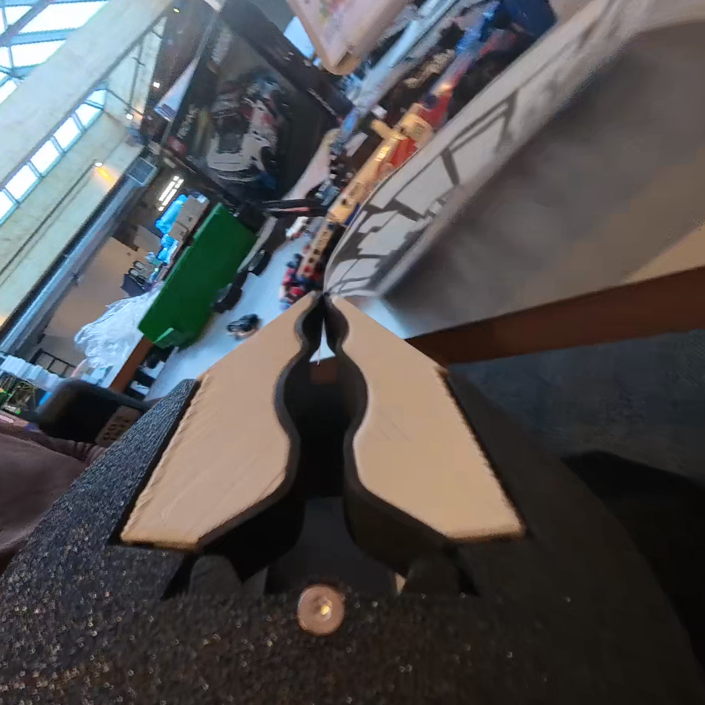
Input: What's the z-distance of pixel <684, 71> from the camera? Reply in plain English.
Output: Around 0.183 metres.
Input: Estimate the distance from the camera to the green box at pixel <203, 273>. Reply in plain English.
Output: It's about 0.832 metres away.
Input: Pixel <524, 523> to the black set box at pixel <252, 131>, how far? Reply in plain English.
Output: About 0.881 metres.
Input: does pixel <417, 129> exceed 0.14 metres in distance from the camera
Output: Yes
